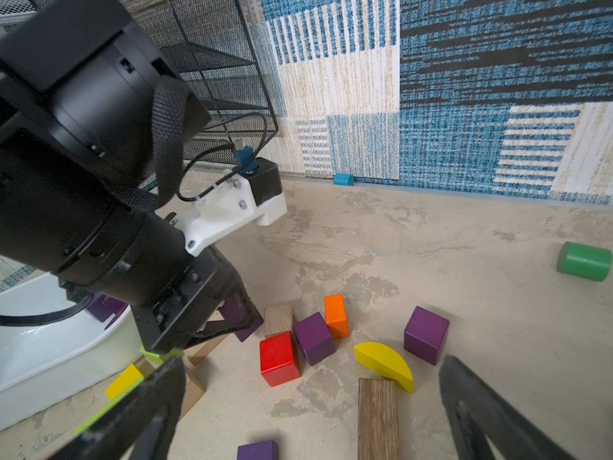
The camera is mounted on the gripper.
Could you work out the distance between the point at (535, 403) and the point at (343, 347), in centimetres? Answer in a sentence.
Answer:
Measured in 3D, the distance from the point at (535, 403) to the point at (343, 347) is 15.4 cm.
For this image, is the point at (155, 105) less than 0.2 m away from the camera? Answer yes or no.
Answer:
Yes
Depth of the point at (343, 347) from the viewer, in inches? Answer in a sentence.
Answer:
The distance from the camera to the point at (343, 347) is 10.2 in.
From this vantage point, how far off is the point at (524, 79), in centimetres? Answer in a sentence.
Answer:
In this image, the depth of the point at (524, 79) is roughly 30.5 cm.
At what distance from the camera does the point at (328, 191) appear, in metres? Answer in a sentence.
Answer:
The point at (328, 191) has a depth from the camera of 0.471 m.
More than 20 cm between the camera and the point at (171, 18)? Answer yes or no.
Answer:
Yes
